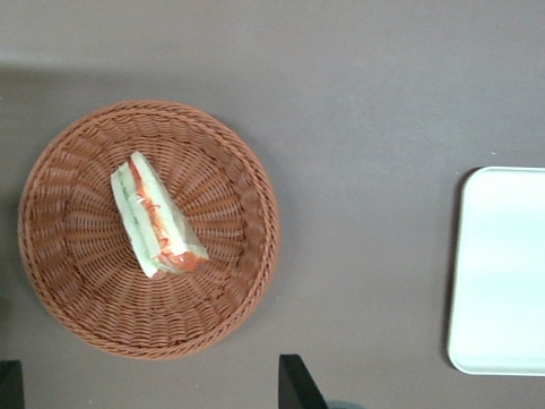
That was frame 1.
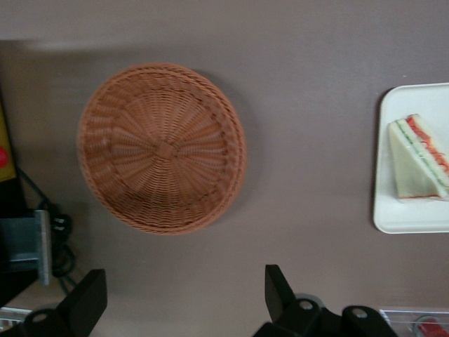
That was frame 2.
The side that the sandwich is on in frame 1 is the left.
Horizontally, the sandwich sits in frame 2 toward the right.
